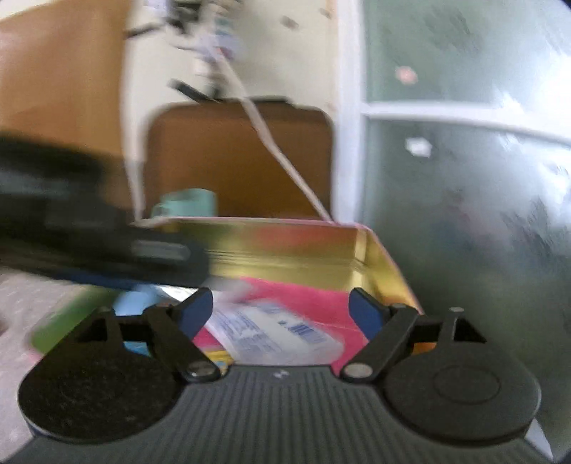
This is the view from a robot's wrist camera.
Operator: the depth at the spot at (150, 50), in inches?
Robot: Approximately 14 in
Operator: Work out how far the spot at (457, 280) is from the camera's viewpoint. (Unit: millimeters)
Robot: Approximately 301 mm
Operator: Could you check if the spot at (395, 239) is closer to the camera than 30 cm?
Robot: No
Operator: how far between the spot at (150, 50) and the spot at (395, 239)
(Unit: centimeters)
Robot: Approximately 55 cm
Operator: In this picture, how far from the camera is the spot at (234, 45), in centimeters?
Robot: Approximately 37 cm
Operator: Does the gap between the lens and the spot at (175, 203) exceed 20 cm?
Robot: Yes
